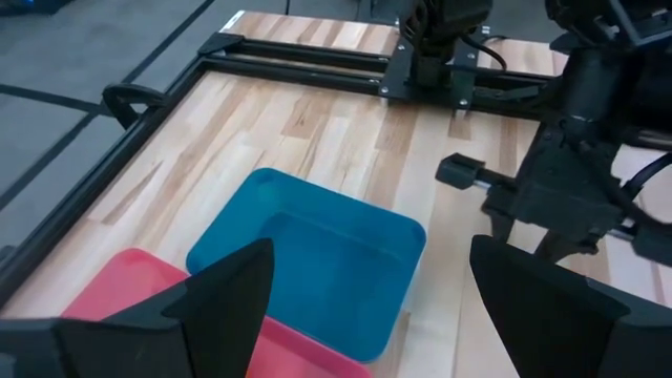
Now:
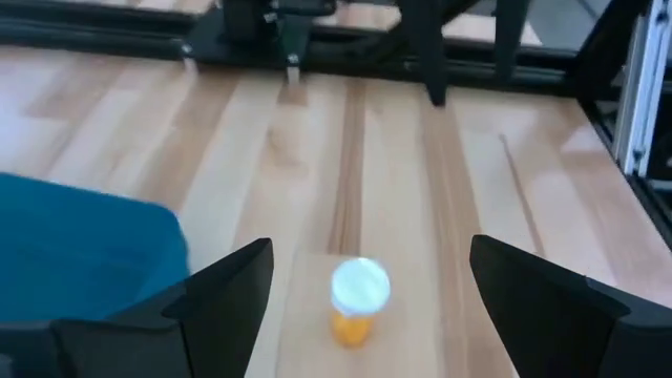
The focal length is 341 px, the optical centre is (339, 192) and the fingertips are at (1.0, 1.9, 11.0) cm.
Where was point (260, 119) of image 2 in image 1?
[437, 147]
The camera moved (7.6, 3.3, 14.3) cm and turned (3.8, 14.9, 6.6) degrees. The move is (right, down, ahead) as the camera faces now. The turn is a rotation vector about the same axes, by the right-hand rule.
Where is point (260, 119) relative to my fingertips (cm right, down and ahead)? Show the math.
In image 1: (437, 147)
Lens distortion: small
With the camera's turn undone = (437, 147) rotated by (-3.8, -14.9, -6.6) degrees = (341, 166)
Shift in x = 341 - 260 = 81 px
Pixels from centre = 341 - 339 = 2 px
Depth = (focal length * move right - pixels from centre * move ahead) / shift = (341 * 7.6 - 2 * 14.3) / 81 = (2591.6 - 28.6) / 81 = 2563 / 81 = 31.6 cm
Right of the camera = (x - centre x) * depth / focal length = (260 - 339) * 31.6 / 341 = -7.3 cm
Down from the camera = (y - centre y) * depth / focal length = (119 - 192) * 31.6 / 341 = -6.8 cm
From the fingertips = (right, down, depth) - fingertips = (-7.3, -6.8, 31.6) - (1.0, 1.9, 11.0) = (-8.3, -8.7, 20.6) cm
Would the fingertips close on that exact spot? no
